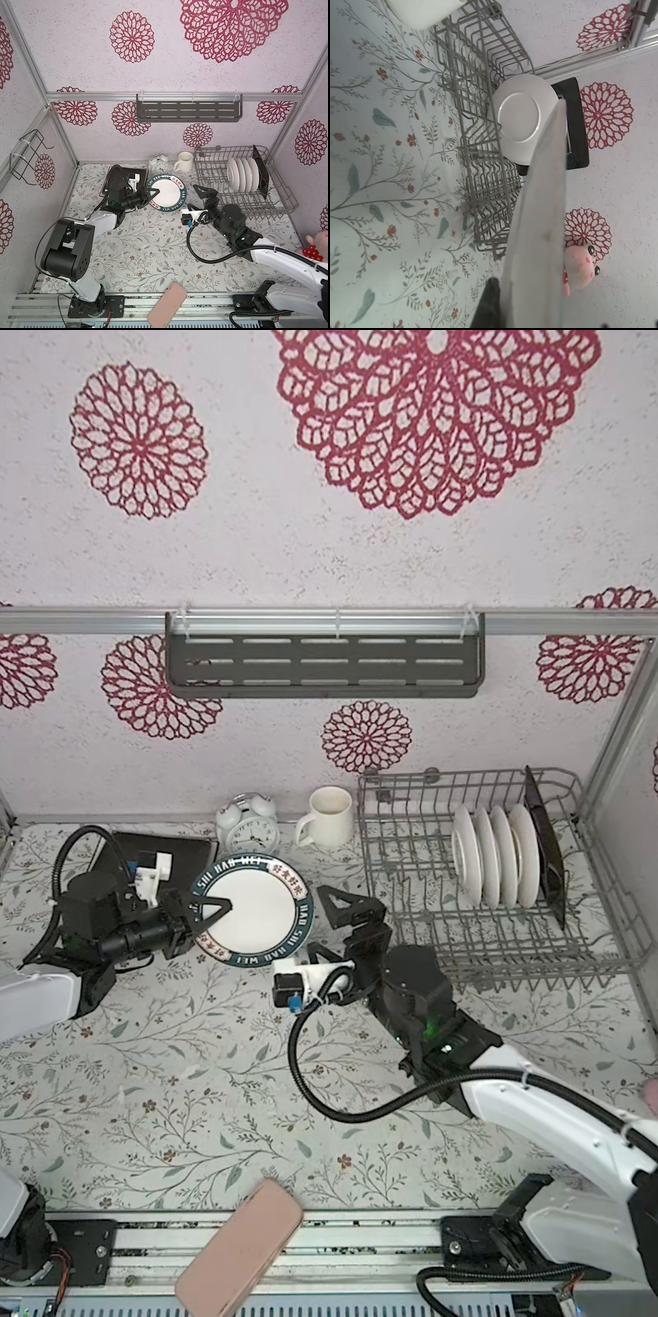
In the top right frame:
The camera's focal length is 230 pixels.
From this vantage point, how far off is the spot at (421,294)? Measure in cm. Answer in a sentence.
From the viewpoint of this photo, the spot at (421,294) is 27.0 cm away.
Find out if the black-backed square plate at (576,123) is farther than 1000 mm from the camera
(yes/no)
no
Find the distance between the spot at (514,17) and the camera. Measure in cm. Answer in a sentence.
Seen from the camera, the spot at (514,17) lies at a depth of 51.2 cm.
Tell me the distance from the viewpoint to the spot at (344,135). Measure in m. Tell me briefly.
The depth of the spot at (344,135) is 0.217 m.
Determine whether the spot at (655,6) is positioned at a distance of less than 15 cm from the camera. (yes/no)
no
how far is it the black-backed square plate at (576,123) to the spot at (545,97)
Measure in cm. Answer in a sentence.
Measured point to point, the black-backed square plate at (576,123) and the spot at (545,97) are 12.9 cm apart.
